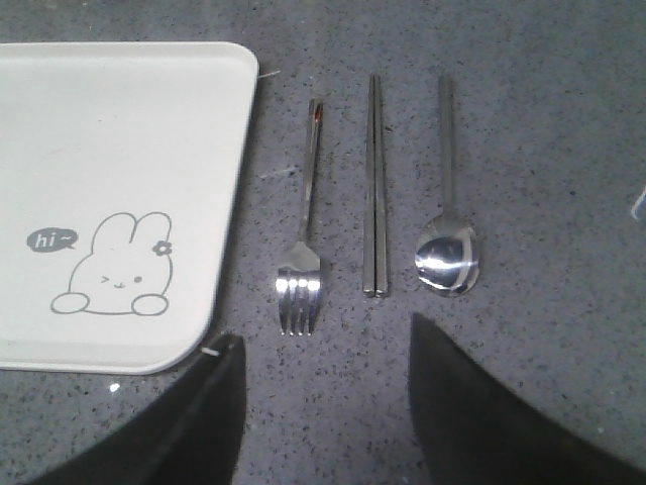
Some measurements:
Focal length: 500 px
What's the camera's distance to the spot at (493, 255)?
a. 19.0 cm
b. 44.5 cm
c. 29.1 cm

c

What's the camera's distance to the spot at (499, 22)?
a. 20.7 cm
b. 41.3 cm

b

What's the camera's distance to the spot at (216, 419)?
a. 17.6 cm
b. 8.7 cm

b

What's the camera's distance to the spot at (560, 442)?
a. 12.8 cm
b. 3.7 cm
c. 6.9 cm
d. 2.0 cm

c

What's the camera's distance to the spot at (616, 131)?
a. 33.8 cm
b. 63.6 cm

a

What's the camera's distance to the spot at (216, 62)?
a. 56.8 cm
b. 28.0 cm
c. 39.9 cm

c

